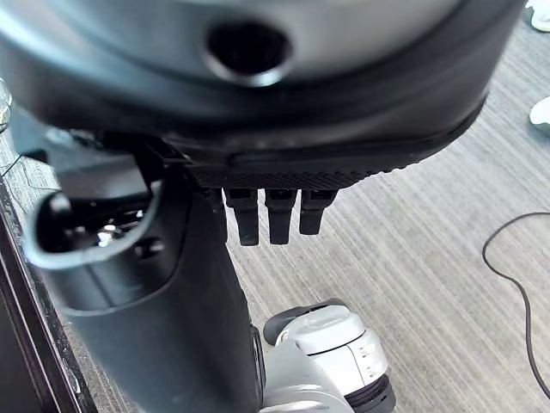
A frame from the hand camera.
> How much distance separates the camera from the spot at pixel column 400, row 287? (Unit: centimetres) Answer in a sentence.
The distance between the lens and the spot at pixel column 400, row 287 is 52.5 cm.
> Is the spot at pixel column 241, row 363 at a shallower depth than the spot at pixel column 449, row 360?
yes
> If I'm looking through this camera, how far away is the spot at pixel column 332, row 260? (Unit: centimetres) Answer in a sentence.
The camera sees the spot at pixel column 332, row 260 at a depth of 55.0 cm.
